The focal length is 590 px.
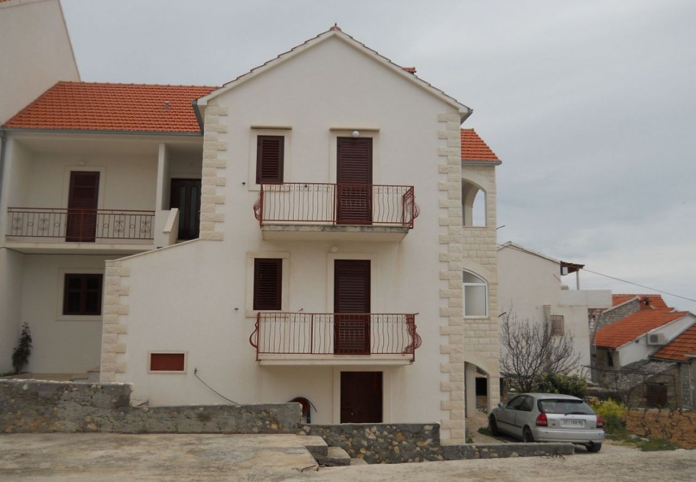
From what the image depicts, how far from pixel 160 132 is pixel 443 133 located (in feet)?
25.0

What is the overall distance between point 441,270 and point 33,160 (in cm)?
1215

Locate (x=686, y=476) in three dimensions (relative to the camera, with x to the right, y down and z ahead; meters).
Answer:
(4.23, 2.94, 7.43)

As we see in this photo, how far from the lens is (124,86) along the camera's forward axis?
19.4m

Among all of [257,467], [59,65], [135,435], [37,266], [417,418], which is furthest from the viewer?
[59,65]

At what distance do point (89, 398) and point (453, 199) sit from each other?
29.2ft

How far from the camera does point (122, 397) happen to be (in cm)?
1032

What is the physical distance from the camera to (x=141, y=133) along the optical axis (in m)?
16.1

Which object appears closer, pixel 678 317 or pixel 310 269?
pixel 310 269

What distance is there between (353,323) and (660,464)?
273 inches

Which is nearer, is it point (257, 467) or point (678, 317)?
point (257, 467)

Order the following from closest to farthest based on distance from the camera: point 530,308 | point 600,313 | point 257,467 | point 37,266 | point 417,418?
point 257,467 < point 417,418 < point 37,266 < point 530,308 < point 600,313

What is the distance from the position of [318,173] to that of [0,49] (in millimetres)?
9709

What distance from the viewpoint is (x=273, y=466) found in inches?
312

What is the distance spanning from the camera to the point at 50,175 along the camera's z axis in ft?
56.4

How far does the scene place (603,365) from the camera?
1368 inches

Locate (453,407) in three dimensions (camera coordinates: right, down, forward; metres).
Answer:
(2.42, 3.82, 13.66)

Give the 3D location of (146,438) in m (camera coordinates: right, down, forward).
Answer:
(-3.31, 3.26, 9.80)

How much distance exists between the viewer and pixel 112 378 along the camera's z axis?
42.8 ft

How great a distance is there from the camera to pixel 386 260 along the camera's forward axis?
14.0m

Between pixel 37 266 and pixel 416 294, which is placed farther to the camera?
pixel 37 266

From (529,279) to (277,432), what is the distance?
71.5 feet

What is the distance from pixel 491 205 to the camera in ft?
57.7
